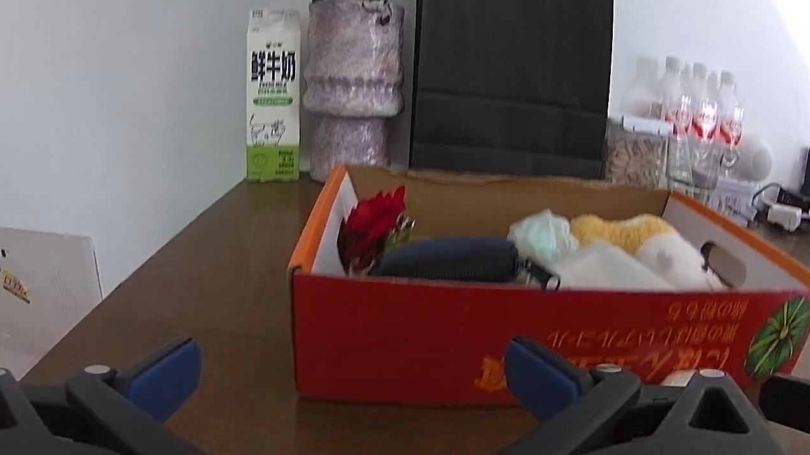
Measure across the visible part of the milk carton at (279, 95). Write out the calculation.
True size ≈ 6.9 cm
Opposite edges: (247, 95), (299, 95)
Size in pixels = 299 - 247 = 52 px
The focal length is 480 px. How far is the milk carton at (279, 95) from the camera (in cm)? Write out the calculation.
Distance = focal length * true size / size in pixels = 480 * 6.9 / 52 = 63.7 cm
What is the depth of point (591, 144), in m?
0.57
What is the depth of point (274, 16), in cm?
59.8
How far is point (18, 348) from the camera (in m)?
0.94
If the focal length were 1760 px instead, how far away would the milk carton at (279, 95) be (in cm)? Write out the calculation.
Distance = focal length * true size / size in pixels = 1760 * 6.9 / 52 = 233.5 cm
